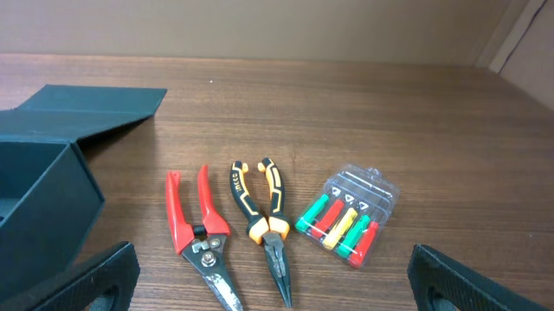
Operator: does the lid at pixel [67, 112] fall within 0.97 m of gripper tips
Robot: yes
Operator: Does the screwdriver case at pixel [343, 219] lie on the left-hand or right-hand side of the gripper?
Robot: right
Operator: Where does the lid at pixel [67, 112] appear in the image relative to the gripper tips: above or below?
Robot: above
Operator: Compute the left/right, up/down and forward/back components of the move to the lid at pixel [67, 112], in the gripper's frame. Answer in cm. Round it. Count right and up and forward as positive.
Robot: -30, -4, 32
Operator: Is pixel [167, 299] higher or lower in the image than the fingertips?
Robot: lower
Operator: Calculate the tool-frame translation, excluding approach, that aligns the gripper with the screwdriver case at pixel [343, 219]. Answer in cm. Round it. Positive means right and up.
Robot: 7, -10
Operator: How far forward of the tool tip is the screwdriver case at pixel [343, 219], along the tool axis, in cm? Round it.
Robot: 15
